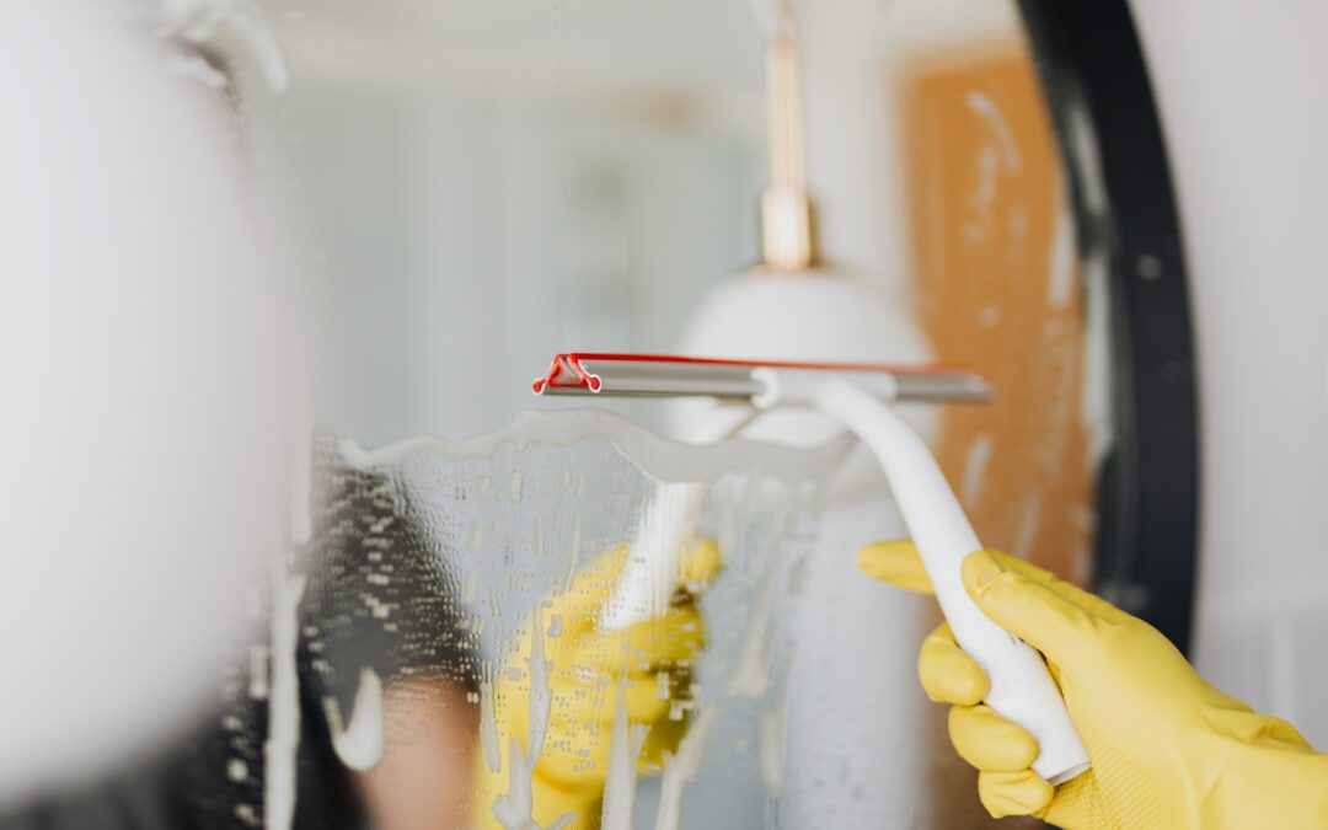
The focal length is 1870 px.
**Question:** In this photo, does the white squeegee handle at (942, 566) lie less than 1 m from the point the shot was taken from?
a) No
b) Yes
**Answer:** b

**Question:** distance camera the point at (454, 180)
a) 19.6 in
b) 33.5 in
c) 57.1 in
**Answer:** b

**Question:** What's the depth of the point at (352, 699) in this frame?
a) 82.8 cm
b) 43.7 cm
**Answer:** a

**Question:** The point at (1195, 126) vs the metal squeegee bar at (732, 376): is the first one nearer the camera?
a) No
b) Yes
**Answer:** a

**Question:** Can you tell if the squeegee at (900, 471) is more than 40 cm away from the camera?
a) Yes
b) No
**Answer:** a

